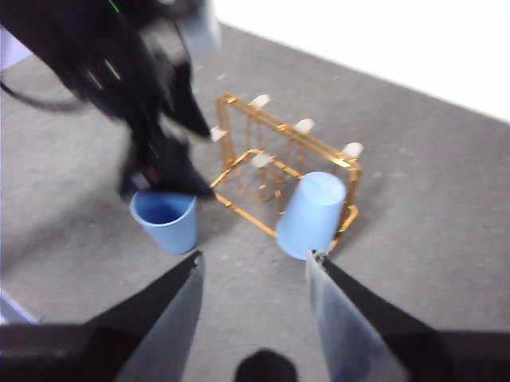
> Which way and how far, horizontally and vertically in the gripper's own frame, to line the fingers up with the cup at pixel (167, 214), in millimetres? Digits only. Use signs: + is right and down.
[-141, 160]
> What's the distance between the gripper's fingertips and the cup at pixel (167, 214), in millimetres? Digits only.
437
